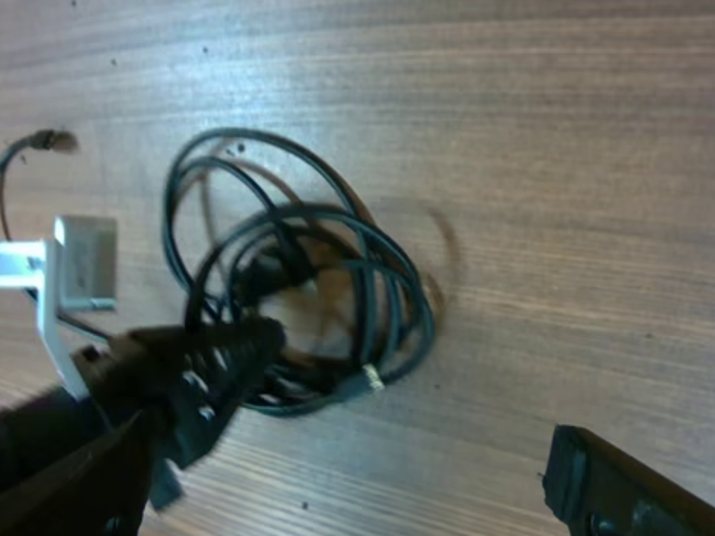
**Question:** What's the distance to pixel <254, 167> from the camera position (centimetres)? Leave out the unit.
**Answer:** 31.4

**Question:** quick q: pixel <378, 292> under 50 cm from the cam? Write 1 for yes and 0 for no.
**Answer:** 1

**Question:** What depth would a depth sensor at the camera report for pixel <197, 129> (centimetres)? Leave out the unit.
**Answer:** 32.5

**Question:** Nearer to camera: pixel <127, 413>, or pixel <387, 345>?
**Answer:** pixel <127, 413>

